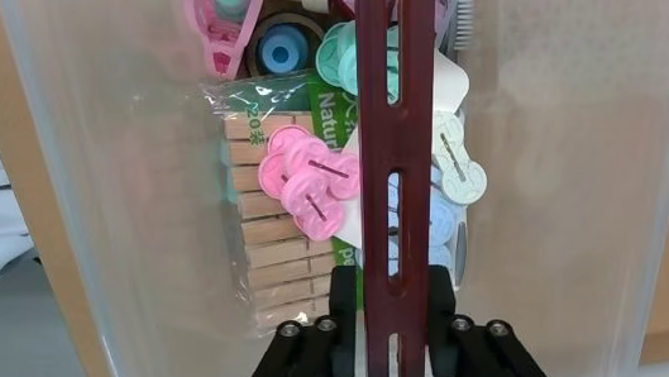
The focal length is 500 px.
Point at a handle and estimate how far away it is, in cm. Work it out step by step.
Pixel: (395, 117)
Edges: (361, 156), (430, 156)
Span in the image = 430 − 361 = 69 px
Real span ≈ 2.0 cm
Distance from the camera = focal length × real span ÷ span in the image = 500 × 2.0 ÷ 69 = 14.5 cm
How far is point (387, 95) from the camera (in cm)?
14.1
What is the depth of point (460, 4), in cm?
26.8
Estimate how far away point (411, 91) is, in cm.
14.1
